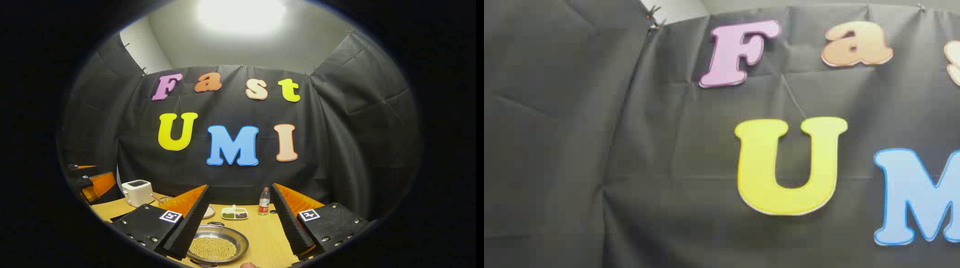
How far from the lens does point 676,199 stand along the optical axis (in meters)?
0.96

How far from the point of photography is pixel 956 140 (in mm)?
702

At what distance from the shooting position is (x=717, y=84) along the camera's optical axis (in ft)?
3.65

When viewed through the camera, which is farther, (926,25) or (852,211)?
(926,25)

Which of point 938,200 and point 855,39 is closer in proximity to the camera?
point 938,200

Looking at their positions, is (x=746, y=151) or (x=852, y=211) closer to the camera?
(x=852, y=211)

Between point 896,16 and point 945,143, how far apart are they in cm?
66.9

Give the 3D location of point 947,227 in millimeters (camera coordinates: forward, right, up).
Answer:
(602, 625, -288)

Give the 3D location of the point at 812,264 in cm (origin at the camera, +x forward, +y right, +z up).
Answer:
(72.0, 23.8, -41.6)

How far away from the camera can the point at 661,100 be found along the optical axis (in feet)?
3.84

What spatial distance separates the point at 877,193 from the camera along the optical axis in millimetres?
732

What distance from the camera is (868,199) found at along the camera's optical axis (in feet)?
2.41

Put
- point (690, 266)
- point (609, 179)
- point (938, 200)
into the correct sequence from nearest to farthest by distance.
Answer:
point (938, 200) → point (690, 266) → point (609, 179)

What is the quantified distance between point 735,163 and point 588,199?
1.807 ft

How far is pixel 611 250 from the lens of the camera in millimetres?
982

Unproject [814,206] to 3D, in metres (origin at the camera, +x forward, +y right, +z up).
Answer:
(0.790, 0.262, -0.237)

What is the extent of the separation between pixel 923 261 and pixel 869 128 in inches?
19.49

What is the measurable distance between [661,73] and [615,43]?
28.2cm

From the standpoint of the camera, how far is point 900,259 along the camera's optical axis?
2.047ft

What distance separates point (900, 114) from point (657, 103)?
898 mm

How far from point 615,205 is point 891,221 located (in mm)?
952

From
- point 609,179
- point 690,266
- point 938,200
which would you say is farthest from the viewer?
point 609,179

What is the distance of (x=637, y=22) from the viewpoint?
135.5 centimetres
